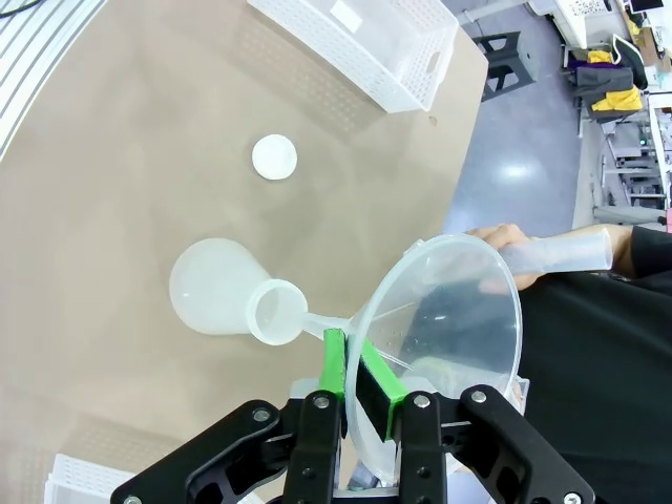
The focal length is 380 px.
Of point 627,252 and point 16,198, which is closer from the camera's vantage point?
point 16,198

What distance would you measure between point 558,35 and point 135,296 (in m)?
4.467

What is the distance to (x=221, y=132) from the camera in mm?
397

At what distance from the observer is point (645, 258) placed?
418 millimetres

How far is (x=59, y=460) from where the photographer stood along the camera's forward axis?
284mm

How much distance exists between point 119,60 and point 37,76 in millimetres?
95

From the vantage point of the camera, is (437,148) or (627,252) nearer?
(627,252)

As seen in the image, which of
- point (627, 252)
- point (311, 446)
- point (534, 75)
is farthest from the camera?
point (534, 75)

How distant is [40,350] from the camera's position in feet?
0.961

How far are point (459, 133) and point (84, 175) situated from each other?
1.943 ft

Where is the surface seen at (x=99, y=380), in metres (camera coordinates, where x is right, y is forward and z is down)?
(-0.251, 0.331, 0.129)

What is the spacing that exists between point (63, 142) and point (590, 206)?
14.989 feet

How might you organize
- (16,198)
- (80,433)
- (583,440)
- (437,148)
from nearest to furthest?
(16,198) < (80,433) < (583,440) < (437,148)

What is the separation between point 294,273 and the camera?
46.4 centimetres

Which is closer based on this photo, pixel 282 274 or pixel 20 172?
pixel 20 172

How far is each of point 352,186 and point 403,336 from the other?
0.337 meters

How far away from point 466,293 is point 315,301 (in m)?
0.316

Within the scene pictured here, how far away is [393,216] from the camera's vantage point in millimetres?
552

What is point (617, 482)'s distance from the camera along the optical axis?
12.02 inches

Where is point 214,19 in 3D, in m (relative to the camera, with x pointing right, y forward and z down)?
(-0.147, 0.376, -0.287)

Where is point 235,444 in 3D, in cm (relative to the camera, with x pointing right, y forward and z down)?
(-2.7, 8.9, 4.9)

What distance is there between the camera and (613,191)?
4.191 m

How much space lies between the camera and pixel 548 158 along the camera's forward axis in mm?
2850
